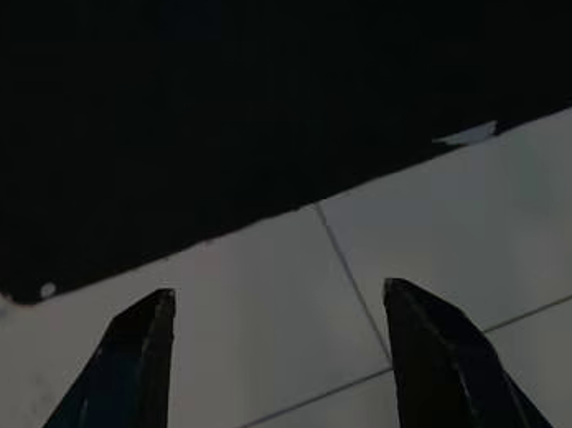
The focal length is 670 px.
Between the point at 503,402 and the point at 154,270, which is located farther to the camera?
the point at 154,270

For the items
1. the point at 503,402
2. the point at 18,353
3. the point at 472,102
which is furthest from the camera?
the point at 472,102

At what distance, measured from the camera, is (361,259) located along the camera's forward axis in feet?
2.641

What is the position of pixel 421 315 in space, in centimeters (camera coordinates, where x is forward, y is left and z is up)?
(9.9, -2.0, -1.5)

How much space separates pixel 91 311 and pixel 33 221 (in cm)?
14.4

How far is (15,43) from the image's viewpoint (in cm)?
91.5

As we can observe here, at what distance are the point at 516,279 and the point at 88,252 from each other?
51.2 centimetres

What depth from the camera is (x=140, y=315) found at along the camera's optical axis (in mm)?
101

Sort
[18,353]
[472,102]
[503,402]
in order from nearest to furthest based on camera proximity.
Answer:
[503,402], [18,353], [472,102]

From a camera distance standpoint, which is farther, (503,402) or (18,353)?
(18,353)

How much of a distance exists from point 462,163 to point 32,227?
0.545 m

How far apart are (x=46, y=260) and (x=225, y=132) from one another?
0.277 meters

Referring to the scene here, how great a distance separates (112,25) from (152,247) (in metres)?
0.344

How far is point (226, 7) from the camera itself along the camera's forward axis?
942mm

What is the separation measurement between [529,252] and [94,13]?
66.5cm

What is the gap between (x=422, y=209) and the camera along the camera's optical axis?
0.834m

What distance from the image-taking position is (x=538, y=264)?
81.7 cm

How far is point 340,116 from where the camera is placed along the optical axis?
2.880ft

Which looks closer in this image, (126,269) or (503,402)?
(503,402)

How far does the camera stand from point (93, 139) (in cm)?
85.7

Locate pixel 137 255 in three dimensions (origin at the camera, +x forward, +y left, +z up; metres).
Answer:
(0.796, 0.180, -0.051)

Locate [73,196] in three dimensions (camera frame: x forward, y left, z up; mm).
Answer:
(825, 269, 22)

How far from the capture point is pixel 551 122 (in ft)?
2.911
